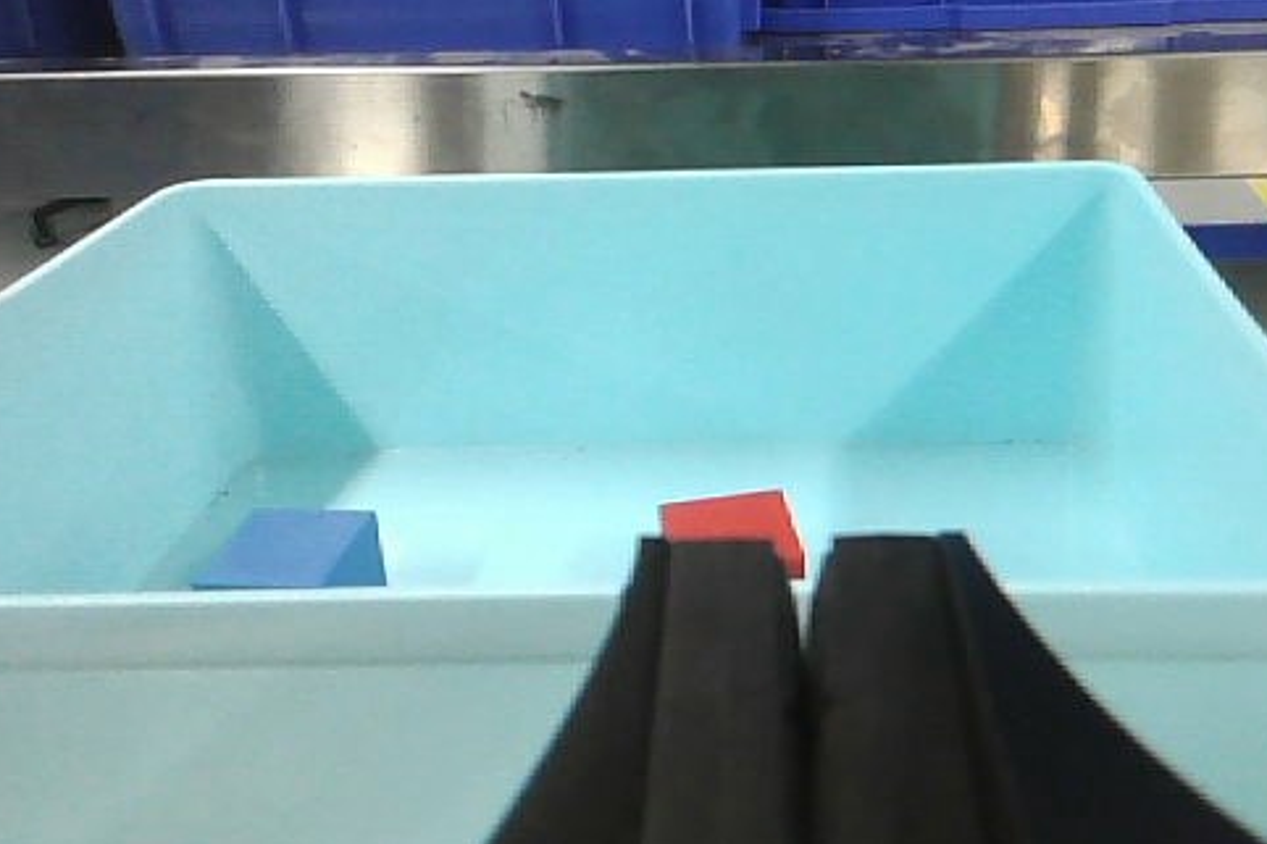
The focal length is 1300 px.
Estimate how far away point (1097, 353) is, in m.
0.40
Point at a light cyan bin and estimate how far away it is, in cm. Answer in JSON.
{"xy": [1000, 353], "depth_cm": 41.5}
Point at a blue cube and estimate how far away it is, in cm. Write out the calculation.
Position in the image: (282, 548)
Edges: (224, 548), (379, 548)
Size in the image = 379 - 224 = 155 px
True size ~ 3.9 cm
Distance = focal length * true size / size in the image = 1300 * 3.9 / 155 = 32.7 cm
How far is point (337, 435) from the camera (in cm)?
43.8
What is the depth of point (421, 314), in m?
0.42
